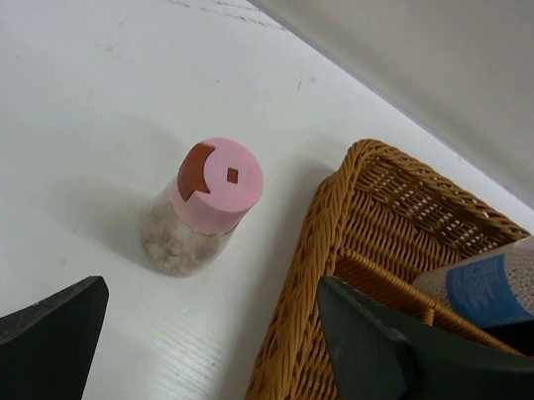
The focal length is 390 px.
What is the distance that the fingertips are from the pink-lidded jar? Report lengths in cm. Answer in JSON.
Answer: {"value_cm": 9}
